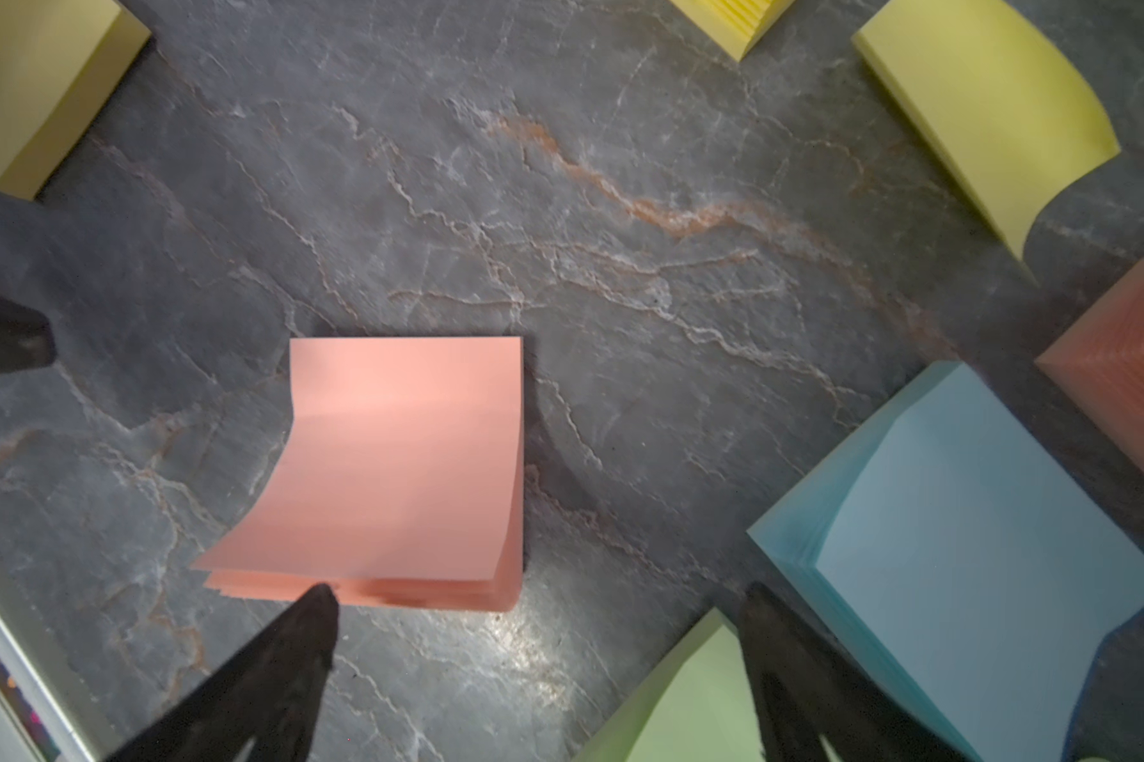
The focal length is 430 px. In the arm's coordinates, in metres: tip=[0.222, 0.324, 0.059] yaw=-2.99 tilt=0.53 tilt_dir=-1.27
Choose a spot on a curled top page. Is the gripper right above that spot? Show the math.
Curled top page: pixel (1005, 110)
Spot straight below the gripper: (547, 540)
Offset right in the picture ≈ 0.137 m
Offset up in the picture ≈ 0.126 m
Picture right, in the arm's axes = (cos(yaw), sin(yaw)) = (cos(-2.99), sin(-2.99)) = (-0.989, -0.151)
Picture up, in the arm's axes = (-sin(yaw), cos(yaw)) = (0.151, -0.989)
Move = offset right · picture right + offset up · picture up = 0.137 · (-0.989, -0.151) + 0.126 · (0.151, -0.989) = (-0.116, -0.145) m
New position = tip + move = (0.222, 0.324) + (-0.116, -0.145) = (0.106, 0.179) m
Length of the move = √((-0.116)² + (-0.145)²) = 0.186 m
Lined up (within 0.02 m)? 0.186 ≥ 0.02, so no
